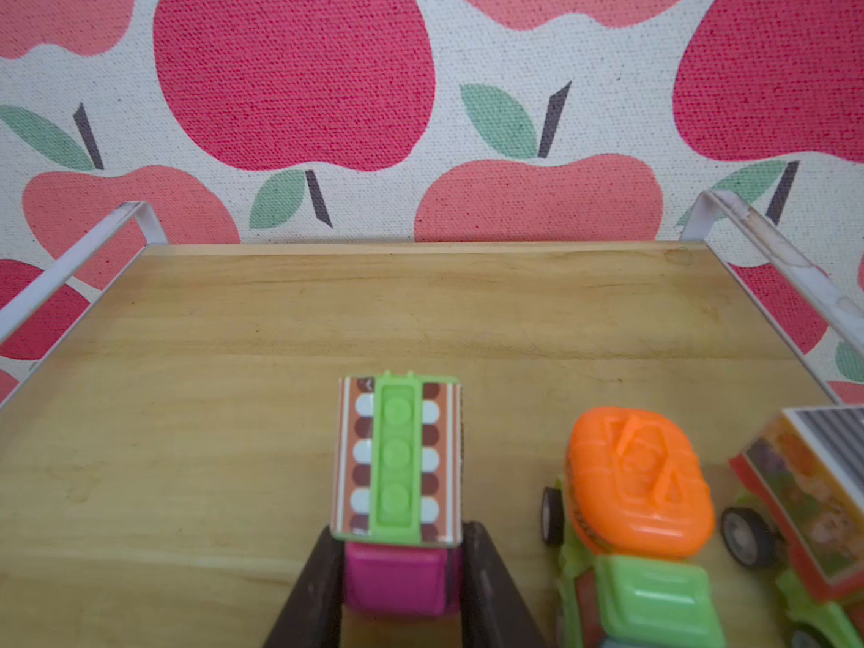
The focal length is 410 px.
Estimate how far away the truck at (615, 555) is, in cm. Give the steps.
Real size ≈ 2.9 cm
Edges: (558, 561), (699, 548)
Size in the image = √((699 − 558)² + (561 − 548)²) = 142 px
Depth = focal length × real size ÷ size in the image = 410 × 2.9 ÷ 142 = 8.4 cm
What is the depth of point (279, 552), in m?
0.110
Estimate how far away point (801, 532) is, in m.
0.087
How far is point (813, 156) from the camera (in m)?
0.275
